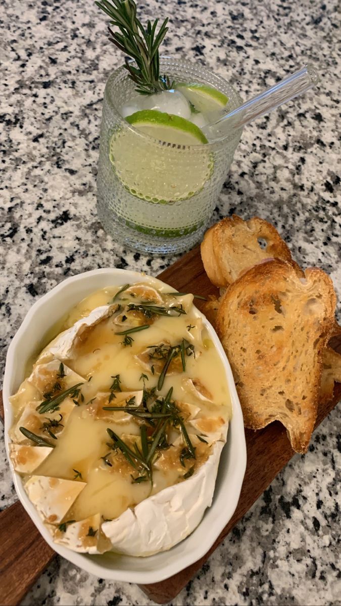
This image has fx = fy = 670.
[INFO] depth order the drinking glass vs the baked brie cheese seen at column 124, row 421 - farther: The drinking glass.
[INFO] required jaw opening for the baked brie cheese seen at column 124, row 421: 10.4 cm.
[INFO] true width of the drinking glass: 7.4 cm.
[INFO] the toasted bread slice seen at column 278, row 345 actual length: 10.7 cm.
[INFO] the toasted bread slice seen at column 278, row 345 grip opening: 5.7 cm.
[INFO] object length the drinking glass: 11.5 cm.
